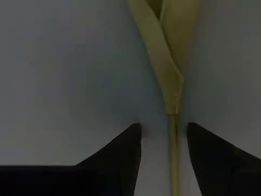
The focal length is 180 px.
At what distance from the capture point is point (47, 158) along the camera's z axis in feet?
0.36

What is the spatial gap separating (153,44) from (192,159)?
0.06m

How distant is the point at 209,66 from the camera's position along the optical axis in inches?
3.20

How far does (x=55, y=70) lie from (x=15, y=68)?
0.77 inches

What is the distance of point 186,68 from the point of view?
0.08 meters

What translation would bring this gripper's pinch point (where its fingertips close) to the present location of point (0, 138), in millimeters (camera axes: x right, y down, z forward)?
(-97, 4, 1)

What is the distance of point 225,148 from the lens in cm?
6.5

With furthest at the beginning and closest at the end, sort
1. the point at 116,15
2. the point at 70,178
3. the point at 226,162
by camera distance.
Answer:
1. the point at 116,15
2. the point at 226,162
3. the point at 70,178

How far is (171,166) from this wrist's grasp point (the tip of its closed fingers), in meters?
0.03

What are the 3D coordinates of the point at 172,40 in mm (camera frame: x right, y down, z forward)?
(19, -26, 80)

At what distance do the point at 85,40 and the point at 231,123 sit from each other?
87 mm

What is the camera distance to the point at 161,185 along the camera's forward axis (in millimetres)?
110

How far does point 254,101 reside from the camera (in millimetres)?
85

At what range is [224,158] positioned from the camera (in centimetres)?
5.9

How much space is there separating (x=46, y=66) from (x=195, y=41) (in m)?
0.07

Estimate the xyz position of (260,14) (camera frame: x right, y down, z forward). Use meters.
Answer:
(0.057, -0.037, 0.071)

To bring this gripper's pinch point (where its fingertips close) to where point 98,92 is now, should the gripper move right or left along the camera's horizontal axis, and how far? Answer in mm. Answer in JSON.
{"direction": "left", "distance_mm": 38}

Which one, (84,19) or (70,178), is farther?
(84,19)

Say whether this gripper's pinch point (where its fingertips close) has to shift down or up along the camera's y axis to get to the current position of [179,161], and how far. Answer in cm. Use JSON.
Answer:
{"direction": "down", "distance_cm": 2.0}

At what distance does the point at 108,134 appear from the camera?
0.10 metres

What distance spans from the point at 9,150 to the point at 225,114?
0.13 metres

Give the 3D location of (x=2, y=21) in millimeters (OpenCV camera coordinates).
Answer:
(-57, -34, 85)

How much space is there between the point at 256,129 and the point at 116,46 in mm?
87

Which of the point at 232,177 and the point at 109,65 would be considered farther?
the point at 109,65

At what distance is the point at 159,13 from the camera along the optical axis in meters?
0.08

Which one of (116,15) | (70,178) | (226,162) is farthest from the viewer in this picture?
(116,15)

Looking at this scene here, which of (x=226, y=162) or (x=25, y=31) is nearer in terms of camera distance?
(x=226, y=162)
